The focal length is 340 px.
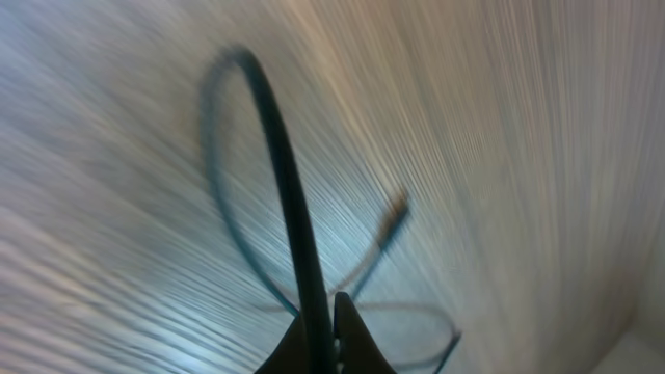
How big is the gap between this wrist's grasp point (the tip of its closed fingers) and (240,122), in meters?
0.088

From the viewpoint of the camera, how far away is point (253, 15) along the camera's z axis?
12.9 cm

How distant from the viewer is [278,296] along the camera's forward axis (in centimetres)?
20.1

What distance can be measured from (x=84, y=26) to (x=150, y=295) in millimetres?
116

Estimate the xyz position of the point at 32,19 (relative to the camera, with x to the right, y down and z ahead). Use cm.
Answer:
(-9.1, -5.1, 10.1)

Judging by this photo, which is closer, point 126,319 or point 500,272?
point 126,319

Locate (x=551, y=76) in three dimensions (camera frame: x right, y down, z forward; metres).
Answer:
(0.155, -0.080, 0.238)

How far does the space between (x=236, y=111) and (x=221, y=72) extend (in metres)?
0.017

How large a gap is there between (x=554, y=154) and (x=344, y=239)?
0.209 metres

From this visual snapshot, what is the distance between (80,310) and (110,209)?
0.169ft

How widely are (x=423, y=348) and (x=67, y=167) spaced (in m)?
0.321

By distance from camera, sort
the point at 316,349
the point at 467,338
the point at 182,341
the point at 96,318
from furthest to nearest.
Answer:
the point at 467,338 > the point at 182,341 > the point at 96,318 > the point at 316,349

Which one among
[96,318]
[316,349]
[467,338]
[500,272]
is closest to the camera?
[316,349]

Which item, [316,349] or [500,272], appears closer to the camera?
[316,349]

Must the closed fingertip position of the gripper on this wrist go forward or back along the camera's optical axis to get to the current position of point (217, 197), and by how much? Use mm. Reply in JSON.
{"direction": "forward", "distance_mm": 60}

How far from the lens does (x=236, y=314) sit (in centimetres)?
19.1

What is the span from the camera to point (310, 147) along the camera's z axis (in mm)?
167

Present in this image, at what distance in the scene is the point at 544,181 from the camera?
30.0cm

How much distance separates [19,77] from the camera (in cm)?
10.5

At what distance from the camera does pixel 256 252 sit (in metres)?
0.179

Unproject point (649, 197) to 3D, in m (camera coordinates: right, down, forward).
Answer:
(0.443, 0.014, 0.467)

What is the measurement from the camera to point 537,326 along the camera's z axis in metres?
0.473

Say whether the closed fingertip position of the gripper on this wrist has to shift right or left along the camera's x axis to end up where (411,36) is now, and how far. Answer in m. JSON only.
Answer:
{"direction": "right", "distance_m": 0.040}

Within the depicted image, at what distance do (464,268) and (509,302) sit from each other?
13.6 cm

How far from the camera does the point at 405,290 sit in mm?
266

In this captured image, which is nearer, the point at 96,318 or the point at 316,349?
the point at 316,349

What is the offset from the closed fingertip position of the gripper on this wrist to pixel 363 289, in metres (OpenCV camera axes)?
(0.022, 0.038, 0.142)
